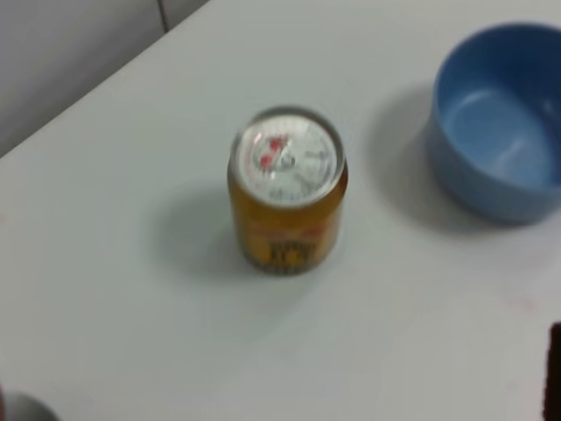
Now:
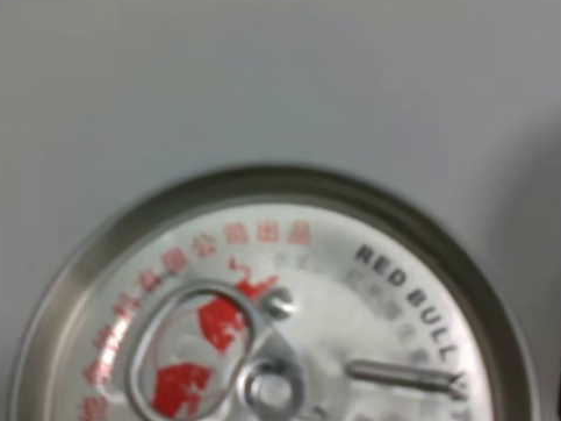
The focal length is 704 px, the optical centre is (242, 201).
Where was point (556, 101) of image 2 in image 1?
[409, 80]
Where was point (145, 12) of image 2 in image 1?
[225, 45]
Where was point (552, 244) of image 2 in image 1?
[401, 140]
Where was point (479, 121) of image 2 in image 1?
[374, 90]
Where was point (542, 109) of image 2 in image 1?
[402, 84]
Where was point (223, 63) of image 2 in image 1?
[262, 68]
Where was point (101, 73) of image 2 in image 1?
[208, 76]
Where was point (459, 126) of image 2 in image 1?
[366, 93]
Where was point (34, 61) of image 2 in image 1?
[177, 71]
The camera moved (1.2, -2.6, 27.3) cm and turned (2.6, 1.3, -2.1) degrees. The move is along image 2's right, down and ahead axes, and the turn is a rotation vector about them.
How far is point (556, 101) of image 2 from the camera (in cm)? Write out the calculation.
Same point in image 1: (409, 80)
Lens distortion: small
With the camera's turn undone = (409, 80) rotated by (-2.6, -1.3, 2.1) degrees = (395, 119)
Parallax in x = 395 - 556 = -161 px
Pixels from centre = 395 - 242 = 153 px
Depth = (focal length · move right - pixels from centre · move ahead) / parallax = (704 · 1.2 - 153 · 27.3) / (-161) = (844.8 - 4176.9) / (-161) = -3332.1 / (-161) = 20.7 cm
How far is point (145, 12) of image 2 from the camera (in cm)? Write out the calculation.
Same point in image 1: (225, 45)
Lens distortion: small
With the camera's turn undone = (225, 45) rotated by (-2.6, -1.3, 2.1) degrees = (214, 77)
Parallax in x = 214 - 145 = 69 px
Pixels from centre = 214 - 242 = -28 px
Depth = (focal length · move right - pixels from centre · move ahead) / parallax = (704 · 1.2 - (-28) · 27.3) / 69 = (844.8 - (-764.4)) / 69 = 1609.2 / 69 = 23.3 cm
